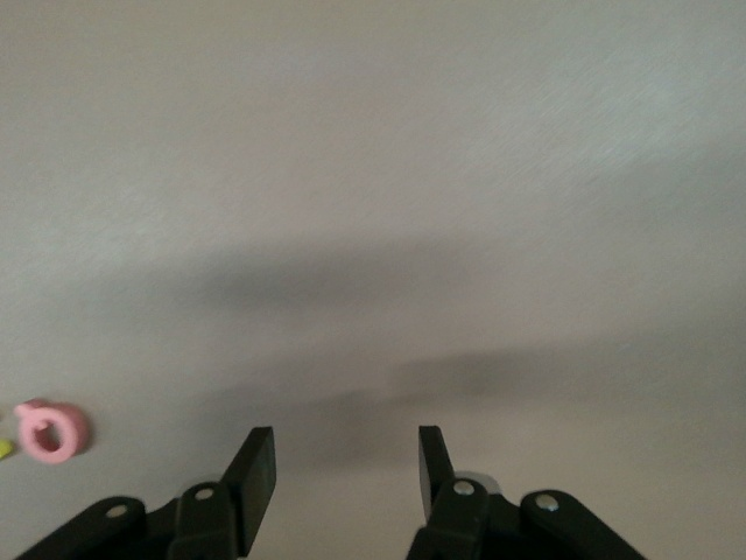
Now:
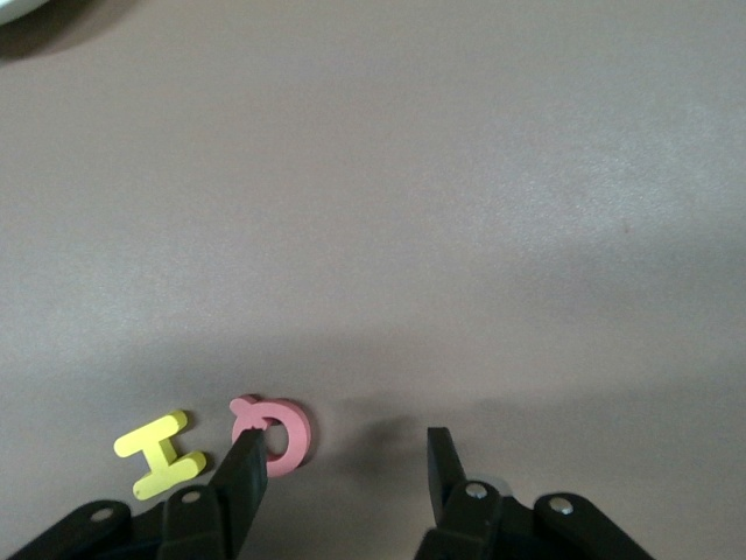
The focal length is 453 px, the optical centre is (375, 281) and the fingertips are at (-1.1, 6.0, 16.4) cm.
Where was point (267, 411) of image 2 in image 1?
[46, 414]
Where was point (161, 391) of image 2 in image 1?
out of view
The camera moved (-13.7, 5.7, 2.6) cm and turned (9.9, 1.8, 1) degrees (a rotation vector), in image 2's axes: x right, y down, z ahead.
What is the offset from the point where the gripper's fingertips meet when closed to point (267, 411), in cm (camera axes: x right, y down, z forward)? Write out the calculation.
Match in image 1: (46, 414)
Lens distortion: small
Corrected for the turn = (46, 414) rotated by (-9.9, -1.8, -1) degrees = (2, 516)
Shift in x = 2 - 267 = -265 px
Pixels from centre = 2 - 375 = -373 px
Depth = (focal length × move right - pixels from centre × move ahead) / shift = (453 × (-13.7) - (-373) × 2.6) / (-265) = (-6206.1 - (-969.8)) / (-265) = -5236.3 / (-265) = 19.8 cm
Right of the camera = (x - centre x) × depth / focal length = (267 - 375) × 19.8 / 453 = -4.7 cm
Down from the camera = (y - centre y) × depth / focal length = (411 - 281) × 19.8 / 453 = 5.7 cm
From the fingertips = (right, down, depth) - fingertips = (-4.7, 5.7, 19.8) - (-1.1, 6.0, 16.4) = (-3.6, -0.3, 3.4) cm
Is that point where the fingertips would close? no
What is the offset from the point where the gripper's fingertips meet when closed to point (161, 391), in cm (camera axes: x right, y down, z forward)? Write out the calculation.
Match in image 1: out of view, so can't triangulate
Depth ≈ 20.3 cm
Right of the camera = (x - centre x) × depth / focal length = (161 - 375) × 20.3 / 453 = -9.6 cm
Down from the camera = (y - centre y) × depth / focal length = (391 - 281) × 20.3 / 453 = 4.9 cm
From the fingertips = (right, down, depth) - fingertips = (-9.6, 4.9, 20.3) - (-1.1, 6.0, 16.4) = (-8.5, -1.1, 3.9) cm
Is that point where the fingertips would close? no
